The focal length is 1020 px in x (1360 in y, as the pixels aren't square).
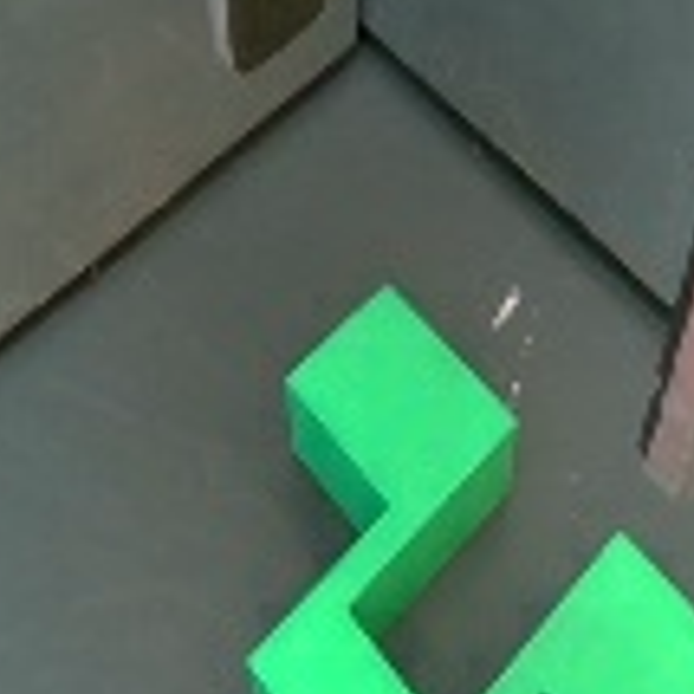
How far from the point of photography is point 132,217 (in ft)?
1.288

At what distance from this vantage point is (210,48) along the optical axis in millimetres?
406

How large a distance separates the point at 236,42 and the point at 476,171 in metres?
0.253

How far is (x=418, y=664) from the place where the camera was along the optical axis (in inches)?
12.21

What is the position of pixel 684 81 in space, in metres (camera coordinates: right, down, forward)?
(0.122, -0.072, 0.363)

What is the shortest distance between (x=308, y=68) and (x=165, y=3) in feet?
0.207

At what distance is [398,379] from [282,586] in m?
0.062

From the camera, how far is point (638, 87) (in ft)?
1.224

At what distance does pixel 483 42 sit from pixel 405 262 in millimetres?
79

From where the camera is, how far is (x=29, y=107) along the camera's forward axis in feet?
1.226

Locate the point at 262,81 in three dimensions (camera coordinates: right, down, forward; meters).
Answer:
(-0.034, -0.081, 0.418)

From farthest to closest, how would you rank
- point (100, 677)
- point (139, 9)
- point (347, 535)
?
point (139, 9), point (347, 535), point (100, 677)

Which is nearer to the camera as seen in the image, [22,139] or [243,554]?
[243,554]

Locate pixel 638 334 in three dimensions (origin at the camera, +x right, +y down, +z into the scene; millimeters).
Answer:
(107, -3, 368)

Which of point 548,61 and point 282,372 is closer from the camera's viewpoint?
point 282,372

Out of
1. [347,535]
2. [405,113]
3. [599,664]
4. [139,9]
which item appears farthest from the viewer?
[405,113]

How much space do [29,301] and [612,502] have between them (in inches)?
8.43

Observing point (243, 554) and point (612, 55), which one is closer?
point (243, 554)

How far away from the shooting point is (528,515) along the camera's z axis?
33.4 cm

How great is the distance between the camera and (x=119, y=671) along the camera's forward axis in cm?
31.4

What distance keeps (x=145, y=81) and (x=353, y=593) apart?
18.4cm

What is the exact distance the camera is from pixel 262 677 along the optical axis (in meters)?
0.279

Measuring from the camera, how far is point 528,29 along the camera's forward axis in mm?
399
